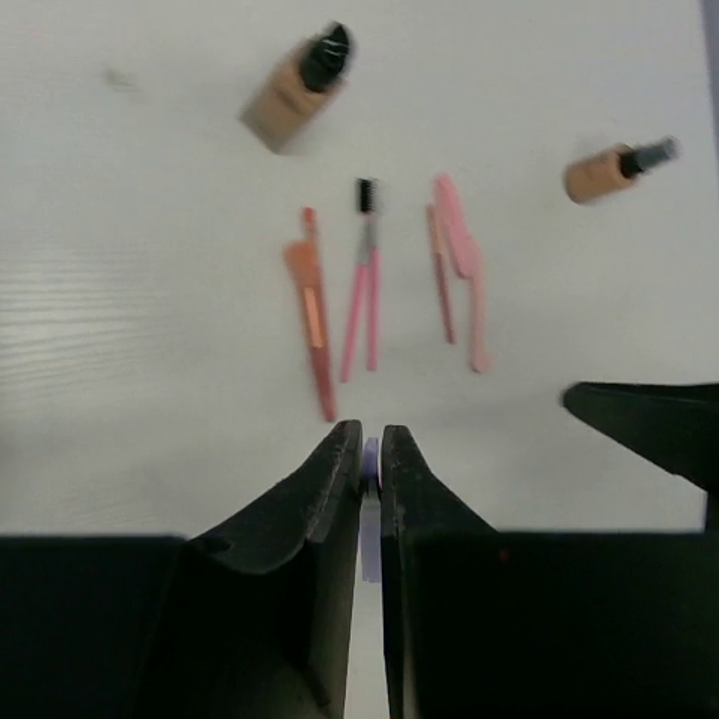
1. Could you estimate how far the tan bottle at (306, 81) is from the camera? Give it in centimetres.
About 30.3cm from the camera.
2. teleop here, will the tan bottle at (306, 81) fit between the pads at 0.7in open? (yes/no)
No.
